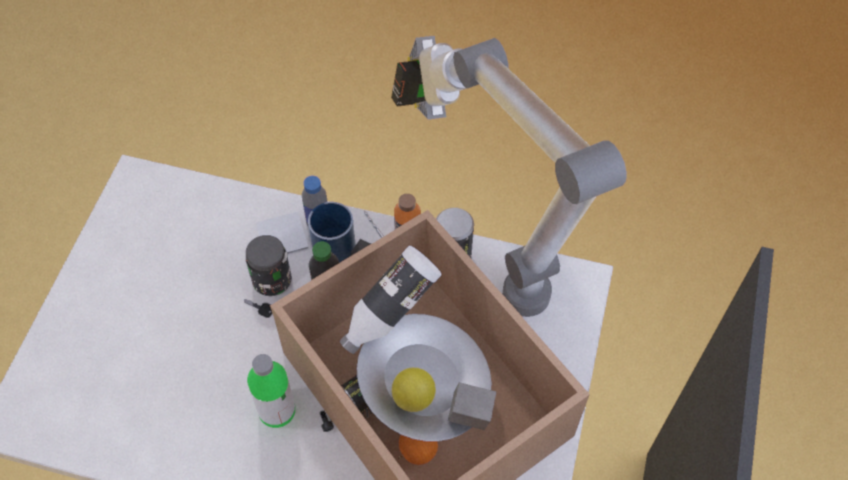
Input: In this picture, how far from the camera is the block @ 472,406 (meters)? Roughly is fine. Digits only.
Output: 1.5
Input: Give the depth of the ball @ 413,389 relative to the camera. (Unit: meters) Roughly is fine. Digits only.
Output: 1.5
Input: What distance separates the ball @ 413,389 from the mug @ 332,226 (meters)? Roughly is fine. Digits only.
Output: 0.4
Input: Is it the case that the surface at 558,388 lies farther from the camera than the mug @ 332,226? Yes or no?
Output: no
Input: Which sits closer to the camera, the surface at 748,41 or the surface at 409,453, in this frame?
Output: surface at 409,453
